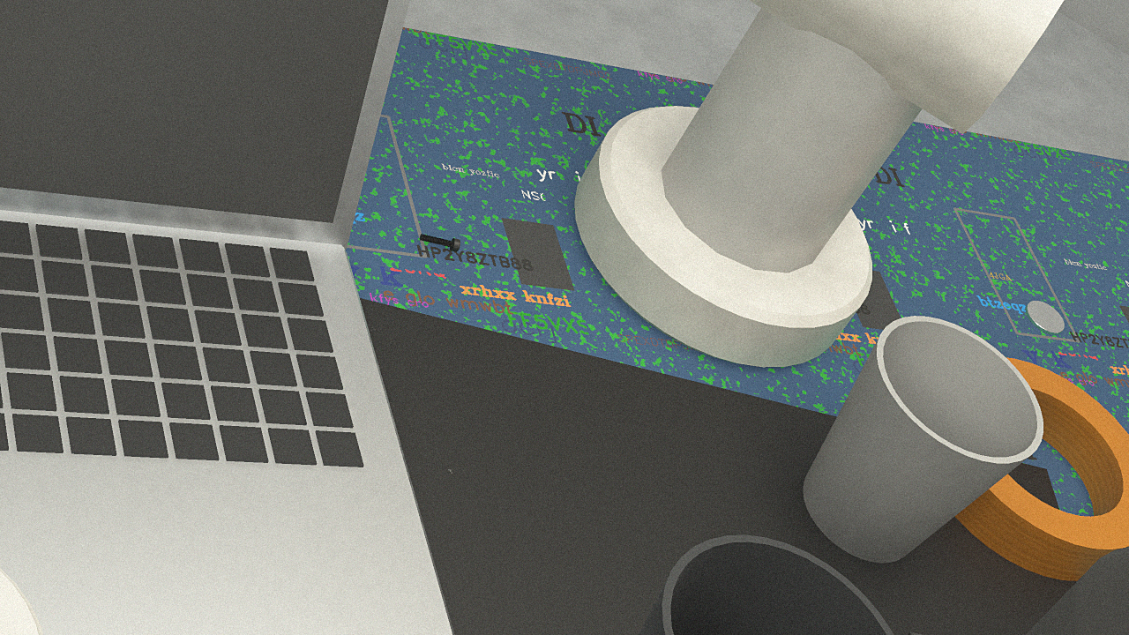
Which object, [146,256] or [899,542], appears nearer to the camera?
[146,256]

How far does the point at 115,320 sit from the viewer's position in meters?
0.773

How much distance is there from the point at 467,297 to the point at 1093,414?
1.019ft

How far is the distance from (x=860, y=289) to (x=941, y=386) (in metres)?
0.081

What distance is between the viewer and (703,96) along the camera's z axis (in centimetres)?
107.2

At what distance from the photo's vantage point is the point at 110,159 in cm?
79.8

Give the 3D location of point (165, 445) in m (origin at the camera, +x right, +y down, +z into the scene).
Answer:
(-0.143, 0.046, 0.742)

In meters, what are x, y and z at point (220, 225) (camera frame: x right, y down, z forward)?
(-0.138, -0.037, 0.830)

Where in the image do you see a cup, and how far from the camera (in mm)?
(901,462), 831 mm

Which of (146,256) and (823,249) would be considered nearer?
(146,256)

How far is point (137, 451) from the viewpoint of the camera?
28.94 inches

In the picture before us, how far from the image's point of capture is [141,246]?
0.806 m

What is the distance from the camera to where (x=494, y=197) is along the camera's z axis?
0.942 m

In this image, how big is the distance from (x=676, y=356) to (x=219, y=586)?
27.8cm

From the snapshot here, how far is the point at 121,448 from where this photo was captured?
73.4cm

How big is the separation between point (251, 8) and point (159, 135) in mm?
61

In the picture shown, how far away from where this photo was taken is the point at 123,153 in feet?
2.621

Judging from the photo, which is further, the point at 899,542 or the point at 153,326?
the point at 899,542
